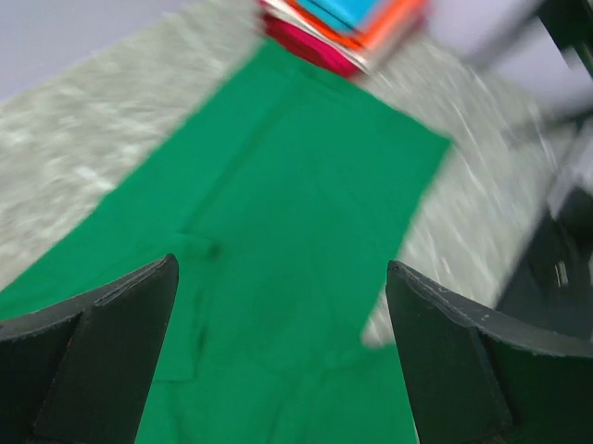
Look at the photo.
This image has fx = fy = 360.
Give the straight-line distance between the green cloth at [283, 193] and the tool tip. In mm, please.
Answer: About 355 millimeters.
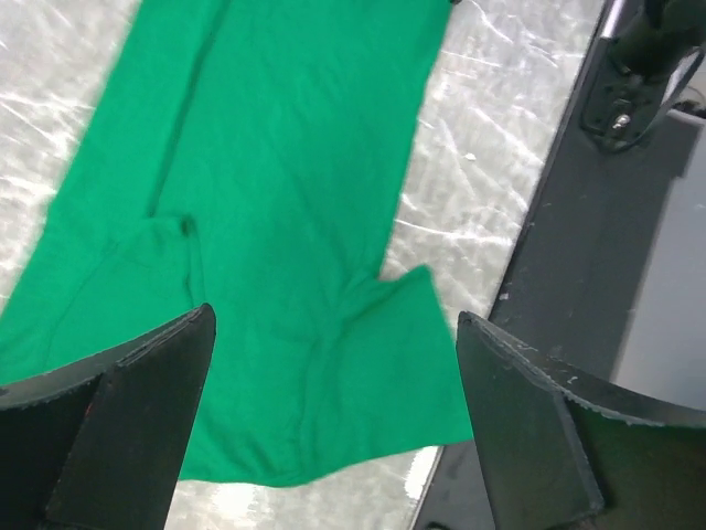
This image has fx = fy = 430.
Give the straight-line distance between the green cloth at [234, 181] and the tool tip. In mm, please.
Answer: About 348 millimeters.
